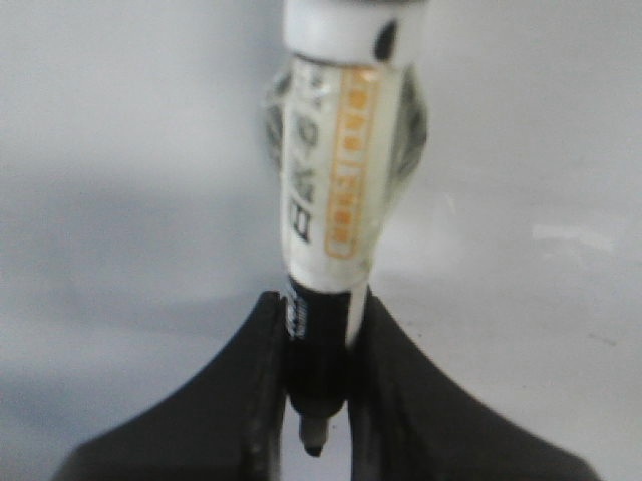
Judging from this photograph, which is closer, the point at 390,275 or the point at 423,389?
the point at 423,389

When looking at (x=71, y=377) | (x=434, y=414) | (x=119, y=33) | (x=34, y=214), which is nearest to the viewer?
(x=434, y=414)

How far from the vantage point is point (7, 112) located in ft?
0.364

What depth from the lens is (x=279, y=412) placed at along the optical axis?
0.309 ft

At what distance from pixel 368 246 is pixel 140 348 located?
0.107 metres

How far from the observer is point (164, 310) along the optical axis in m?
0.149

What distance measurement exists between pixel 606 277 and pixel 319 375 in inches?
3.03

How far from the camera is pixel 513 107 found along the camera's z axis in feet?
0.345

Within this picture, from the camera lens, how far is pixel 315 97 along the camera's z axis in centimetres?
7.4

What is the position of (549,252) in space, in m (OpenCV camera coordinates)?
(0.056, 0.008, 0.122)

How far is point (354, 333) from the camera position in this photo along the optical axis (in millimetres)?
99

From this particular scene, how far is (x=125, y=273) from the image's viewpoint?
14.1 centimetres

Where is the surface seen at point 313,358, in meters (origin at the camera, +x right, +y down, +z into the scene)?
(-0.002, 0.028, 0.100)

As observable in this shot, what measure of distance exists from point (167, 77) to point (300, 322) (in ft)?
0.186

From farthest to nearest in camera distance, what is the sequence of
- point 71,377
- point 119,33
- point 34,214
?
point 71,377
point 34,214
point 119,33

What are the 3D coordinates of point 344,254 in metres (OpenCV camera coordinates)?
(0.004, 0.006, 0.087)

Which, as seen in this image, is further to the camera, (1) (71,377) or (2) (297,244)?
(1) (71,377)

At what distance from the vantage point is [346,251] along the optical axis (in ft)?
0.283

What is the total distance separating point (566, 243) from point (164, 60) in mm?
101

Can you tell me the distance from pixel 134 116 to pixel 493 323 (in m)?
0.104

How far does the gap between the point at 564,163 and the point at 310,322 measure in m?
0.067

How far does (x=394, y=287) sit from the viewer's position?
0.437ft

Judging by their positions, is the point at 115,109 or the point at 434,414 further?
the point at 115,109
